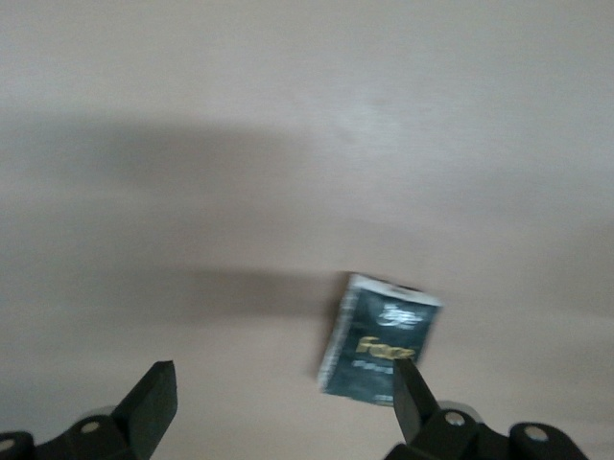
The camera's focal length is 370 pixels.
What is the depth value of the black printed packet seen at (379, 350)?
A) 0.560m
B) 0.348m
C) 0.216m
C
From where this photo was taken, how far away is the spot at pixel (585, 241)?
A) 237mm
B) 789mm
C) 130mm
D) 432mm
A
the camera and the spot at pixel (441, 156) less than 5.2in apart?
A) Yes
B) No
B
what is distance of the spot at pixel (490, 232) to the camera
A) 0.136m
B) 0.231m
B
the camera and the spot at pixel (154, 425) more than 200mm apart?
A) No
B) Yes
A
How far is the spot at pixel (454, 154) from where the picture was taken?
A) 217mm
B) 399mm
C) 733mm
A
